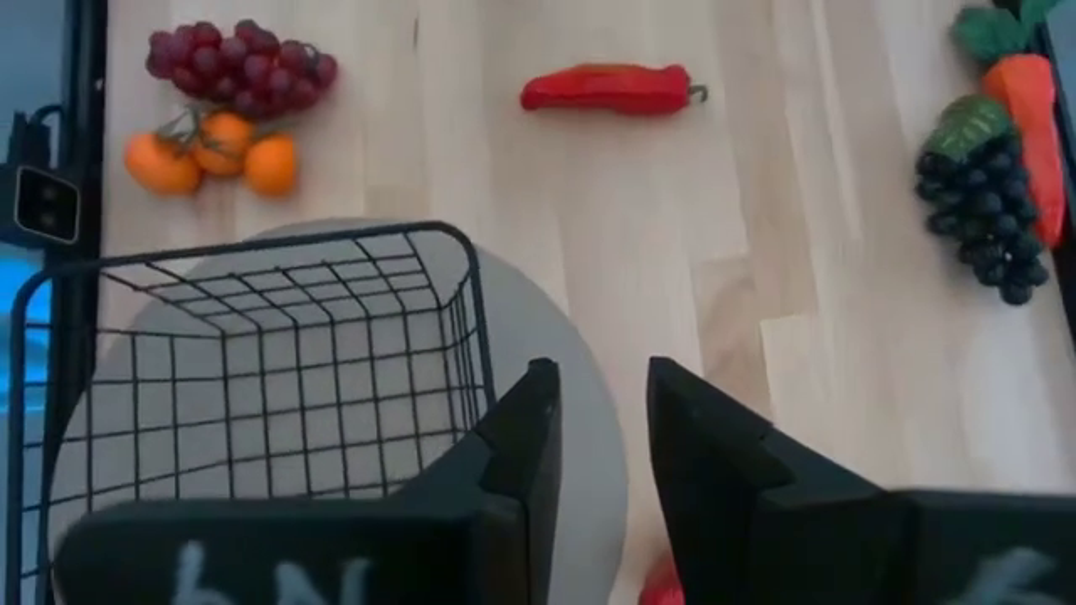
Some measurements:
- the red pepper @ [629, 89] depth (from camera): 395 millimeters
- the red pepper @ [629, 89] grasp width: 32 millimeters
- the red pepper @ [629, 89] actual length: 143 millimeters
